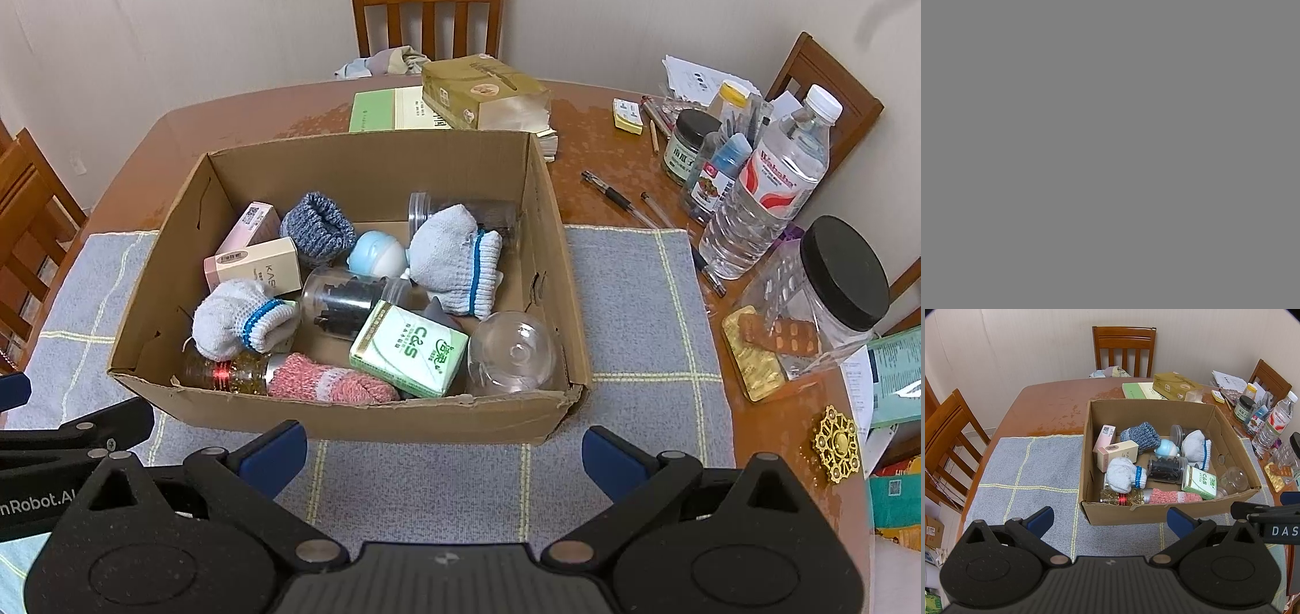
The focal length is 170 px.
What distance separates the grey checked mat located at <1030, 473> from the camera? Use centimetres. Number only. 35.8
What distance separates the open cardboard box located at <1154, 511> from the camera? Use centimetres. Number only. 22.7
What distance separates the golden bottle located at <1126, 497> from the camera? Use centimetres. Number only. 27.7
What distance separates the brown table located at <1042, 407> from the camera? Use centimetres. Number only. 50.6
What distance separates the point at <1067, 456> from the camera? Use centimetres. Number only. 38.2
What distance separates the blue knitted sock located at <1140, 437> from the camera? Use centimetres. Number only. 33.6
